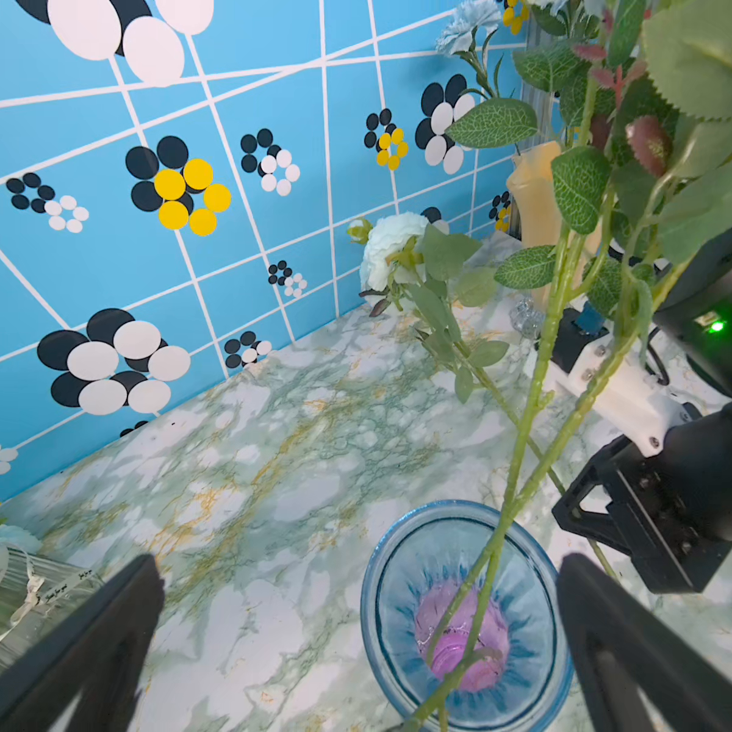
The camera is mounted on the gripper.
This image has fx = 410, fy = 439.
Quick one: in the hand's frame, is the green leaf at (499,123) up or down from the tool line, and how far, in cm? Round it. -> It's 9 cm up.
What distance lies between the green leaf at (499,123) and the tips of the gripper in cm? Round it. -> My estimate: 18 cm.
